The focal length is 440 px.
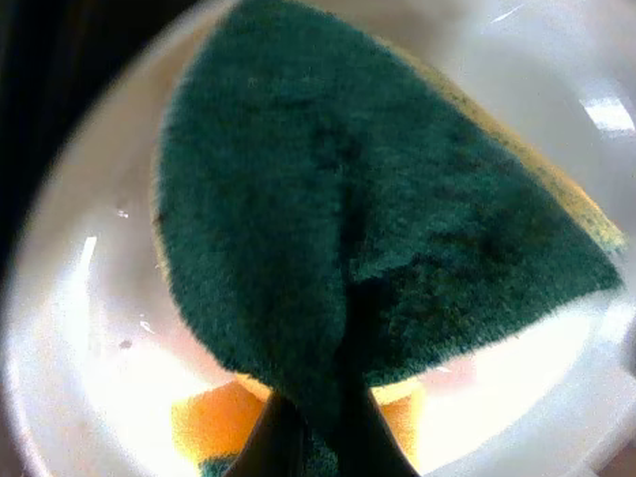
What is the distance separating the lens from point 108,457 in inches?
5.03

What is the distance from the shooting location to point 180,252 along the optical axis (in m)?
0.098

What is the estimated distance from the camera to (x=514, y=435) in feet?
0.568

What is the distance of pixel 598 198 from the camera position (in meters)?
0.135

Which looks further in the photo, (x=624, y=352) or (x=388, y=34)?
(x=624, y=352)

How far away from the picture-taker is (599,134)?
12.5 centimetres

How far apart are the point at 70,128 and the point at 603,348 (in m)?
0.188

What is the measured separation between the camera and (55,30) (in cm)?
8.5

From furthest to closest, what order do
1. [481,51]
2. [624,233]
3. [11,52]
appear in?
[624,233] → [481,51] → [11,52]

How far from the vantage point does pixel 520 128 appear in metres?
0.118

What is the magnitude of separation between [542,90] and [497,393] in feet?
0.348

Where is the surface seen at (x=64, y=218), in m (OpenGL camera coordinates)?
(-0.056, 0.004, -0.099)

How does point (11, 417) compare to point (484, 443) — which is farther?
point (484, 443)

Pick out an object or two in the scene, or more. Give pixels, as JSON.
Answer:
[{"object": "green-and-yellow sponge", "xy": [364, 224]}]

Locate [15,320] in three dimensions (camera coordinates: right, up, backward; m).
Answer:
(-0.072, -0.020, -0.105)

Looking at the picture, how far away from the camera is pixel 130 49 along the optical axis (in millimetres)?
89

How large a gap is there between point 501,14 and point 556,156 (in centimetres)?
4.3

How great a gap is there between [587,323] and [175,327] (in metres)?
0.141
